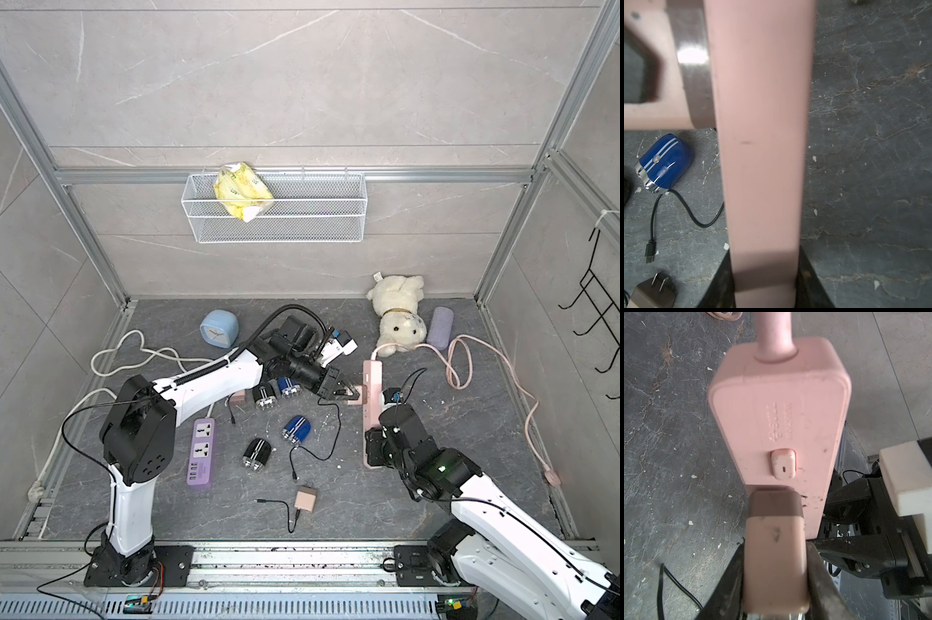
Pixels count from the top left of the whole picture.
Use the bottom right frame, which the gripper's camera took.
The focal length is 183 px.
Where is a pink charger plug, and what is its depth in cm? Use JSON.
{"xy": [775, 565], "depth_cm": 7.0}
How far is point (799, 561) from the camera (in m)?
0.070
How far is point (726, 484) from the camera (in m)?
0.252
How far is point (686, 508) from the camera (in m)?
0.210
